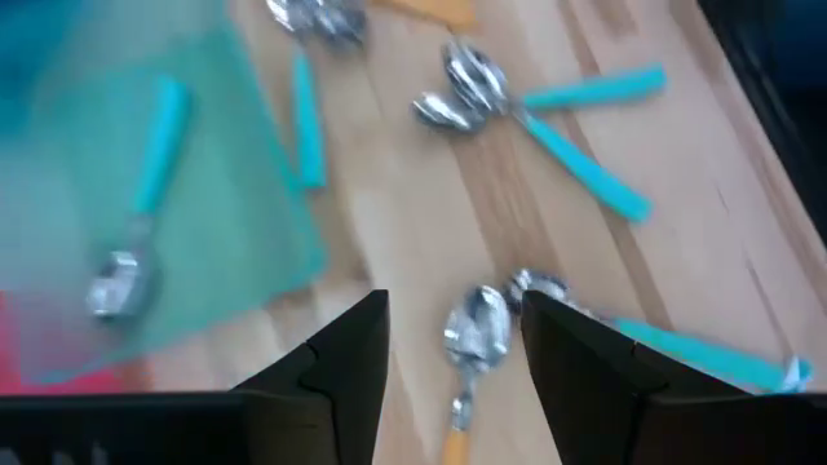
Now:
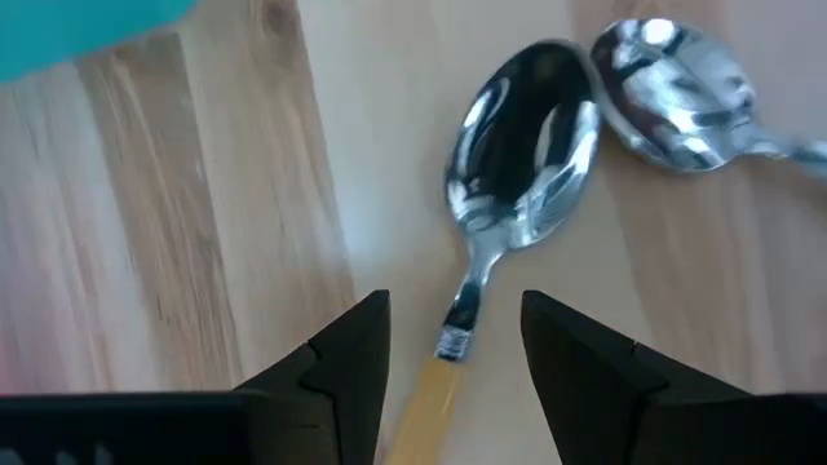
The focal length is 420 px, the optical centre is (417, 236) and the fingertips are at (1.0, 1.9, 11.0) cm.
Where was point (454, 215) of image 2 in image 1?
[452, 359]
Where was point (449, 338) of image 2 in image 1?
[458, 418]
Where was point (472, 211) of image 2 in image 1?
[460, 357]
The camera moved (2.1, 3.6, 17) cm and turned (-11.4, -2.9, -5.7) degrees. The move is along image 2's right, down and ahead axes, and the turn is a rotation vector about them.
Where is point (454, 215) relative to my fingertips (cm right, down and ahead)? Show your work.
Same point in image 1: (452, 359)
Lens distortion: small
Without the rotation = (452, 359) rotated by (11.4, 2.9, 5.7) degrees = (464, 276)
Shift in y = 276 - 215 = 61 px
Pixels from centre = 276 - 236 = 40 px
Depth = (focal length * move down - pixels from centre * move ahead) / shift = (420 * 3.6 - 40 * 17) / 61 = (1512 - 680) / 61 = 832 / 61 = 13.6 cm
Right of the camera = (x - centre x) * depth / focal length = (454 - 417) * 13.6 / 420 = 1.2 cm
Down from the camera = (y - centre y) * depth / focal length = (215 - 236) * 13.6 / 420 = -0.7 cm
Offset = (right, down, depth) - fingertips = (1.2, -0.7, 13.6) - (1.0, 1.9, 11.0) = (0.2, -2.6, 2.6) cm
Is that point where the fingertips would close? no
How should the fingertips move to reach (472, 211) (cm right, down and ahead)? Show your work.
Same point in image 1: (460, 357)
Lens distortion: small
Without the rotation = (460, 357) rotated by (11.4, 2.9, 5.7) degrees = (472, 275)
Shift in y = 275 - 211 = 64 px
Pixels from centre = 275 - 236 = 39 px
Depth = (focal length * move down - pixels from centre * move ahead) / shift = (420 * 3.6 - 39 * 17) / 64 = (1512 - 663) / 64 = 849 / 64 = 13.3 cm
Right of the camera = (x - centre x) * depth / focal length = (472 - 417) * 13.3 / 420 = 1.7 cm
Down from the camera = (y - centre y) * depth / focal length = (211 - 236) * 13.3 / 420 = -0.8 cm
Offset = (right, down, depth) - fingertips = (1.7, -0.8, 13.3) - (1.0, 1.9, 11.0) = (0.7, -2.7, 2.3) cm
Is that point where the fingertips would close? no
